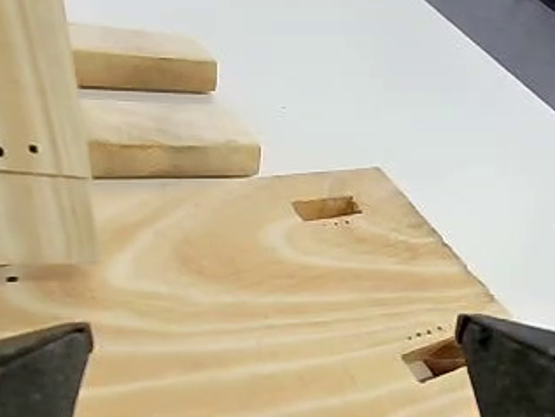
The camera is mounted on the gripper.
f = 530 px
What's the difference between how far the point at (x=279, y=309) is and how far the point at (x=46, y=402) is from the camera?
Answer: 0.105 m
Please determine how far apart the point at (x=259, y=312) and the point at (x=279, y=309) are.
Answer: 0.008 m
Give me the depth of the point at (x=268, y=267).
Answer: 0.199 m
